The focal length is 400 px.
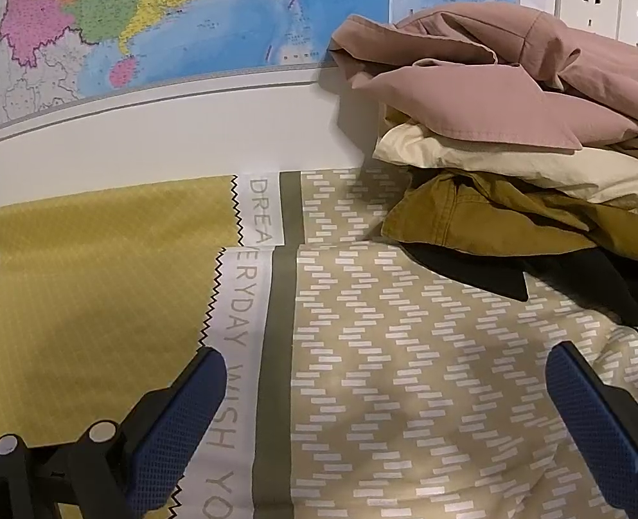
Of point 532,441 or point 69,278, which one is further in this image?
point 69,278

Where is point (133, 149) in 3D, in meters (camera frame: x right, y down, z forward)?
(-0.238, -0.133, 0.454)

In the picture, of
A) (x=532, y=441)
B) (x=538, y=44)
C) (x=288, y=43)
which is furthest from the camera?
(x=288, y=43)

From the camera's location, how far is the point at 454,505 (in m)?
0.190

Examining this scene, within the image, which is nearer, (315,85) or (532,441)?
(532,441)

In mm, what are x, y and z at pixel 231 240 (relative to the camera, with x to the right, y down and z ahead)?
(-100, -21, 452)

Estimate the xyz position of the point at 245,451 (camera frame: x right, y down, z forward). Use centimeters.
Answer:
(-5.1, 12.2, 23.4)

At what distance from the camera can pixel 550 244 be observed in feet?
1.034

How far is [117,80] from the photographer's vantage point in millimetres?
397

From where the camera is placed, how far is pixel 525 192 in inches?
12.84

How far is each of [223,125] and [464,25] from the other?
0.947ft

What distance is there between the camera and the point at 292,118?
0.446 m

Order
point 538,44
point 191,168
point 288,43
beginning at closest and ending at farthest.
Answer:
point 538,44, point 288,43, point 191,168

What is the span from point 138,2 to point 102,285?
1.010 ft

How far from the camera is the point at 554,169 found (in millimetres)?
291

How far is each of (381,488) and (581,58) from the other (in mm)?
385

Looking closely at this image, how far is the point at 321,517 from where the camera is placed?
0.641 feet

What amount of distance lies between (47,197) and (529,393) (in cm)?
62.4

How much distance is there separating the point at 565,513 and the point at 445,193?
0.285m

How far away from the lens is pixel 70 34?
353mm

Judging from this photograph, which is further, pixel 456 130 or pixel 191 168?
pixel 191 168

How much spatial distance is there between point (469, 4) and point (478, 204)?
0.187 meters

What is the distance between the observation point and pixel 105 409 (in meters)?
0.259
